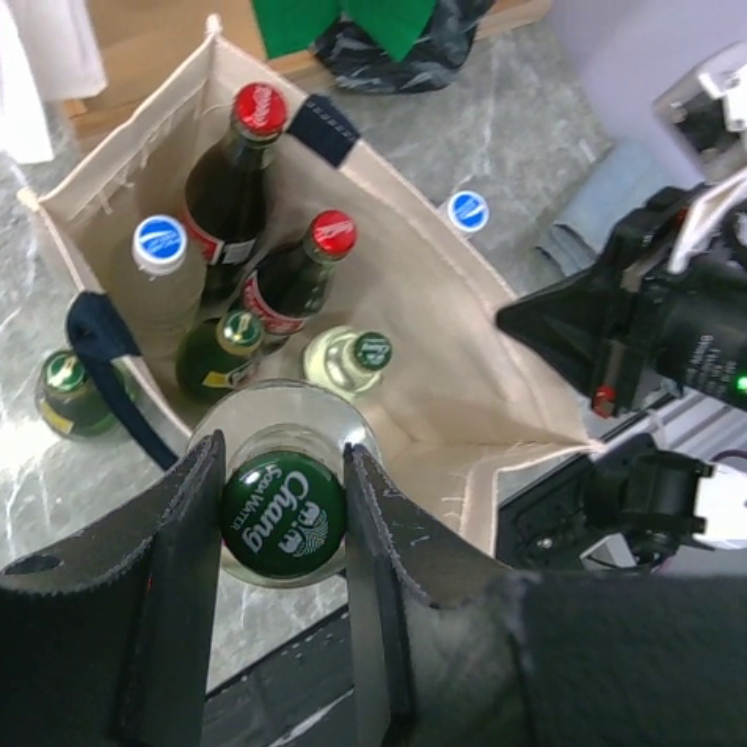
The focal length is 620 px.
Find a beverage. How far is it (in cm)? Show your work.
Position in the image: (226, 207)
Endpoints: (185, 184), (269, 200)
Span in the image = √((269 - 185)² + (200 - 184)²) = 86 px
Physical span ≈ 5.4 cm
Depth = focal length × physical span / span in the image = 620 × 5.4 / 86 = 38.9 cm
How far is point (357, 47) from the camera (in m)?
0.539
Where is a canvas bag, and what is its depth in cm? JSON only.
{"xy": [466, 407], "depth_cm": 46.9}
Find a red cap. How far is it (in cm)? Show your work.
Position in the image: (261, 110)
Endpoints: (234, 109), (286, 109)
Span in the image = 286 - 234 = 52 px
Physical span ≈ 2.6 cm
Depth = focal length × physical span / span in the image = 620 × 2.6 / 52 = 31.0 cm
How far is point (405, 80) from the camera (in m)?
0.613
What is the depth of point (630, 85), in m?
0.724
